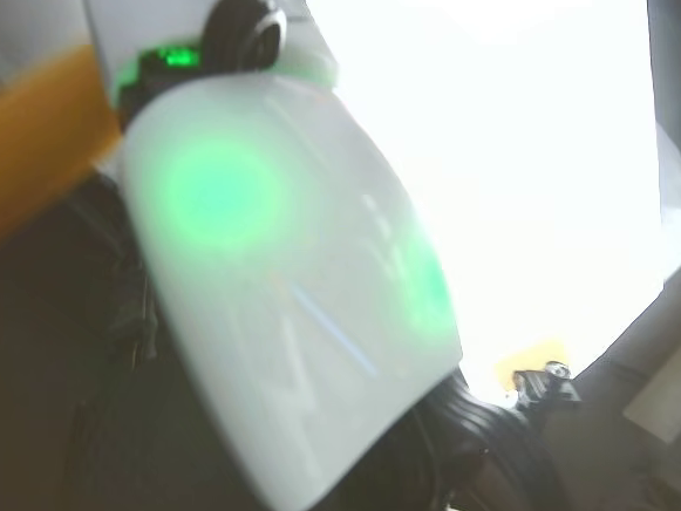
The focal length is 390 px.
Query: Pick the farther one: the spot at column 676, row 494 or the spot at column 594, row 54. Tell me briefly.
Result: The spot at column 676, row 494.
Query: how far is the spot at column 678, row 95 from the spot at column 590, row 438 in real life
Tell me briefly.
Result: Just about 204.5 cm.
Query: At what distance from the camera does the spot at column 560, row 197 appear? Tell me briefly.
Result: I'd say 49.2 cm.
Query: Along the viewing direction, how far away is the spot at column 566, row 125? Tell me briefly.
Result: It's roughly 45.9 cm from the lens.
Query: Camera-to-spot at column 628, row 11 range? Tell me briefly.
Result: Depth: 43.6 cm.
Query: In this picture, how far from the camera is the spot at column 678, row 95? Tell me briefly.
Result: 52.3 cm.
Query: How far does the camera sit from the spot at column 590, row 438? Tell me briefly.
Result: The spot at column 590, row 438 sits about 193.6 cm away.
